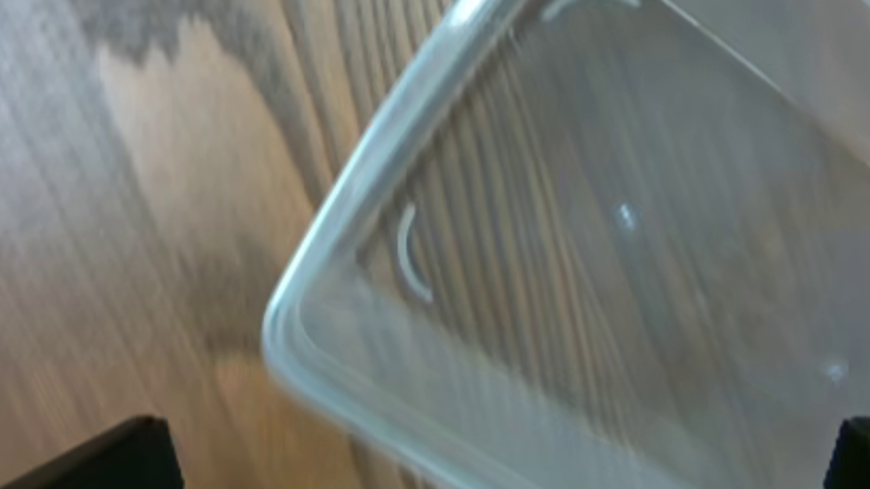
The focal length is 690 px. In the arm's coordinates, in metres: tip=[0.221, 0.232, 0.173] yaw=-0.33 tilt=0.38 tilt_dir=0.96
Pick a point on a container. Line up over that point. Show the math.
Container: pixel (728, 215)
Going straight down, the gripper lands at: (453, 245)
Gap right in the picture ≈ 0.117 m
Gap up in the picture ≈ 0.013 m
Picture right, in the arm's axes = (cos(yaw), sin(yaw)) = (cos(-0.33), sin(-0.33)) = (0.946, -0.324)
Picture up, in the arm's axes = (-sin(yaw), cos(yaw)) = (0.324, 0.946)
Move = gap right × picture right + gap up × picture up = 0.117 × (0.946, -0.324) + 0.013 × (0.324, 0.946) = (0.115, -0.026) m
New position = tip + move = (0.221, 0.232) + (0.115, -0.026) = (0.336, 0.206) m
Distance to move = √(0.115² + (-0.026)²) = 0.118 m
Already lined up (within 0.02 m)? 0.118 ≥ 0.02, so no
